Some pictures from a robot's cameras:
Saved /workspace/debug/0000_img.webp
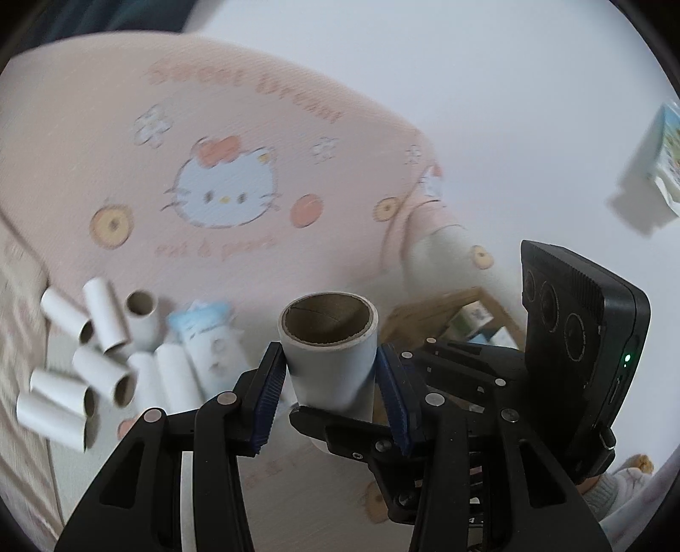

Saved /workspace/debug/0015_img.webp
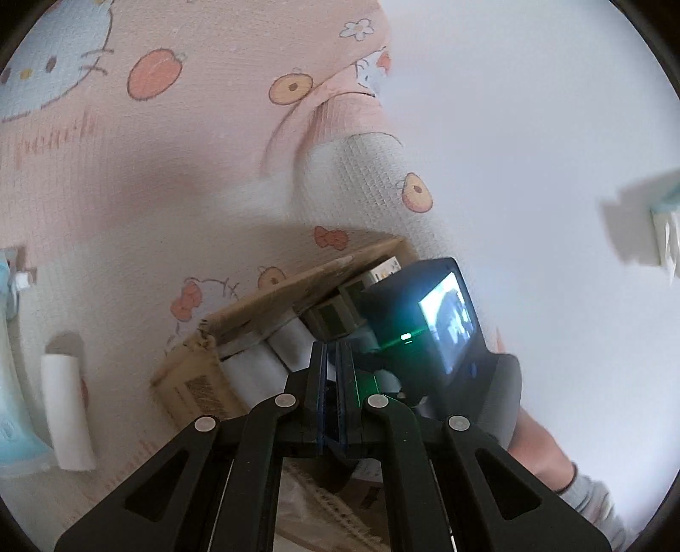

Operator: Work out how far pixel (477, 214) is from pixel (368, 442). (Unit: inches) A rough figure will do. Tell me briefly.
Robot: Just about 15 inches.
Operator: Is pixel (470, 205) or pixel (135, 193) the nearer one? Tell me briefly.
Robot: Should be pixel (135, 193).
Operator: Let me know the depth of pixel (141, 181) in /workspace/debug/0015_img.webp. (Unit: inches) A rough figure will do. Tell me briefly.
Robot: Approximately 10 inches.
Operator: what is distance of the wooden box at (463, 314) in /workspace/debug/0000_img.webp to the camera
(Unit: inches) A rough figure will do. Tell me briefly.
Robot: Close to 17 inches.
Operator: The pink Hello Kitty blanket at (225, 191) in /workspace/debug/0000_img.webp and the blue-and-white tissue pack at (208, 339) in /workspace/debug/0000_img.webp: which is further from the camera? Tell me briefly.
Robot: Farther: the pink Hello Kitty blanket
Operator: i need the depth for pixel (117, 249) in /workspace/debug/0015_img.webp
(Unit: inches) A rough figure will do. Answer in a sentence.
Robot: It's roughly 9 inches from the lens.
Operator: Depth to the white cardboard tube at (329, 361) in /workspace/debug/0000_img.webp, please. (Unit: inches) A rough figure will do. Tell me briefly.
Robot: About 4 inches from the camera.
